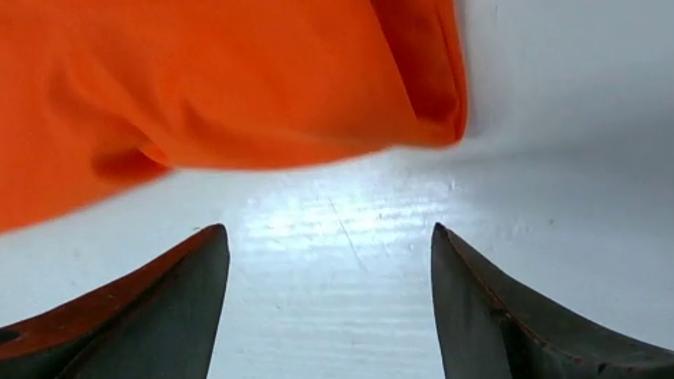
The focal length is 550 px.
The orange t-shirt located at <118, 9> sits 12 cm from the gripper's fingertips.
